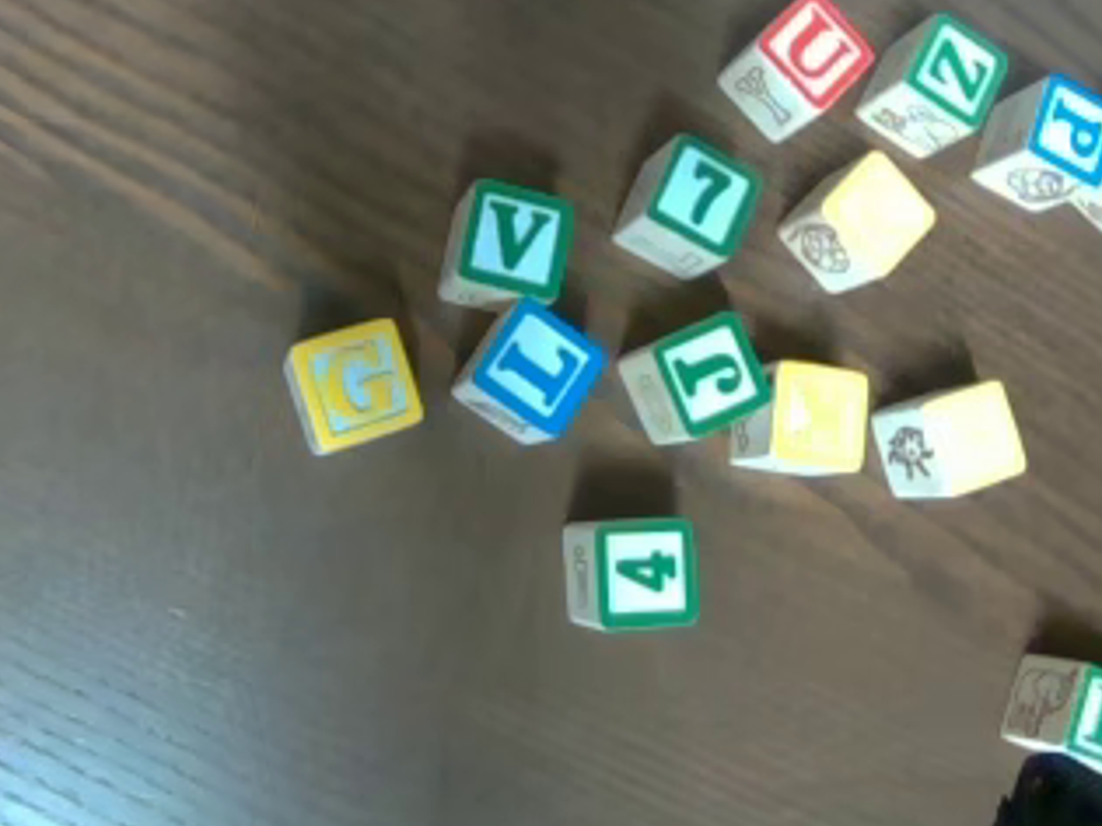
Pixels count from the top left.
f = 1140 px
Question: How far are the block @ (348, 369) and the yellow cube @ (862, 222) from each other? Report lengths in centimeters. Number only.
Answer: 16.5

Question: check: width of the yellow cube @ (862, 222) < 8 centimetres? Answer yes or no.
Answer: yes

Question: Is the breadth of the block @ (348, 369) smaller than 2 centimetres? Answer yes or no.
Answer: no

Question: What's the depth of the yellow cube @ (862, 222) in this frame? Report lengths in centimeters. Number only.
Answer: 34.9

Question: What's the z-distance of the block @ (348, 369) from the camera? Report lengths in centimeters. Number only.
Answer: 31.0

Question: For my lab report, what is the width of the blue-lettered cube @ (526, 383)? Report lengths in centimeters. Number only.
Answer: 3.3

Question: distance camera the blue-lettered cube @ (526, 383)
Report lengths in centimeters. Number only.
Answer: 32.1

